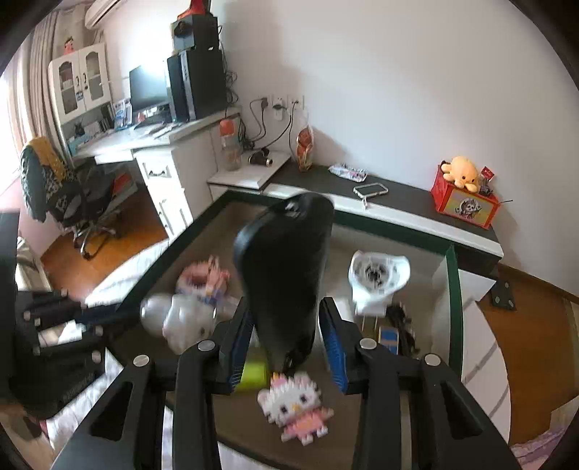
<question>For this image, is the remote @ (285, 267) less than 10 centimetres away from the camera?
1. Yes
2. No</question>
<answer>1. Yes</answer>
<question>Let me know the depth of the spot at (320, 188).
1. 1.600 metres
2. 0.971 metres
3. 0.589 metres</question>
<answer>2. 0.971 metres</answer>
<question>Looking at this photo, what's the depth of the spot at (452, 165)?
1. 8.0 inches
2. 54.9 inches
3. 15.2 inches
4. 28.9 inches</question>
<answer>4. 28.9 inches</answer>
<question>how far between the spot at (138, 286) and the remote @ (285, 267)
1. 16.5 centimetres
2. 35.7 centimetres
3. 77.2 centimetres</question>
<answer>1. 16.5 centimetres</answer>
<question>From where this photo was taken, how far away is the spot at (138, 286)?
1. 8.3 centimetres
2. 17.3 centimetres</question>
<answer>2. 17.3 centimetres</answer>
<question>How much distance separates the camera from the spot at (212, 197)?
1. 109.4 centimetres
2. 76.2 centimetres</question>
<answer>1. 109.4 centimetres</answer>
